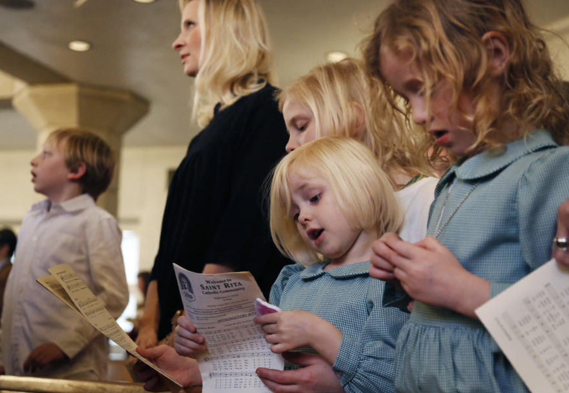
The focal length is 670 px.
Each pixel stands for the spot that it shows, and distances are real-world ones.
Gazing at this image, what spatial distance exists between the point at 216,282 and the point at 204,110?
3.87ft

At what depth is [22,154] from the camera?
11.7m

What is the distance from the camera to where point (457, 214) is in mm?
1193

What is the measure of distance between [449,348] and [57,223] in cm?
199

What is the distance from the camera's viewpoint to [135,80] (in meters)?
7.30

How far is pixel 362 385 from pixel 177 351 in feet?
1.30

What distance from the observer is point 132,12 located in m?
5.57

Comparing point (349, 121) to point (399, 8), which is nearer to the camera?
point (399, 8)

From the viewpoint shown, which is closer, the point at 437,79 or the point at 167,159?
the point at 437,79

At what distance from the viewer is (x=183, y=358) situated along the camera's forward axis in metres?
1.46

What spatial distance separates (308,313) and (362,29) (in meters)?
0.72

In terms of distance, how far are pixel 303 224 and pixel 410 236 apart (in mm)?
258

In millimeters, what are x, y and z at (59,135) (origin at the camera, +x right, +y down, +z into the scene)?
(-1006, -273, 2986)

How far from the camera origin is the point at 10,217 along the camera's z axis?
1162 cm

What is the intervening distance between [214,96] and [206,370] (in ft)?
3.51

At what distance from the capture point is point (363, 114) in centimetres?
184

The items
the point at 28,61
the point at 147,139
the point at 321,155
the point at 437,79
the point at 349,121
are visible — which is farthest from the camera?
the point at 147,139

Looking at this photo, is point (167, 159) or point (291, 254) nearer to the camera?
point (291, 254)

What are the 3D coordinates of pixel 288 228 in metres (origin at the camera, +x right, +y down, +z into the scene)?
(0.01, 0.08, 1.62)

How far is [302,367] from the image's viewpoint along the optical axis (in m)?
1.28

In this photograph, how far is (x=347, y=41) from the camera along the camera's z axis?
620 centimetres

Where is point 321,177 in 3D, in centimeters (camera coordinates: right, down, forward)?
(8, -4, 151)

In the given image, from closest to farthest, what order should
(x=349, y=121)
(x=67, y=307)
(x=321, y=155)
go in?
1. (x=321, y=155)
2. (x=349, y=121)
3. (x=67, y=307)
